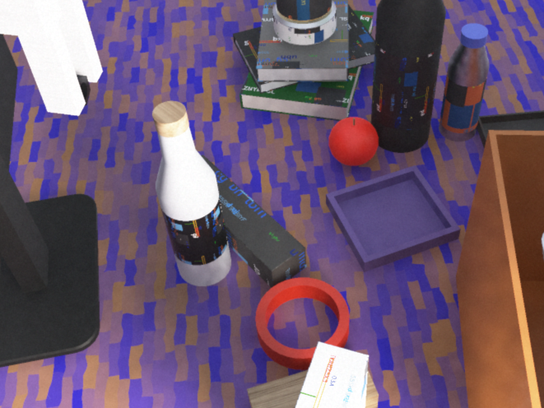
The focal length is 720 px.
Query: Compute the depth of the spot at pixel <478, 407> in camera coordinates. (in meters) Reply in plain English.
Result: About 0.630 m from the camera.
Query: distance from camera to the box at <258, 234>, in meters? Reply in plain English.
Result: About 0.787 m.
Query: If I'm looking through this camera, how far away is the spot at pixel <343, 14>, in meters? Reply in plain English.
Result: 0.998 m or so.
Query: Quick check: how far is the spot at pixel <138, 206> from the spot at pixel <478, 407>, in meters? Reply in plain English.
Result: Estimated: 0.460 m.
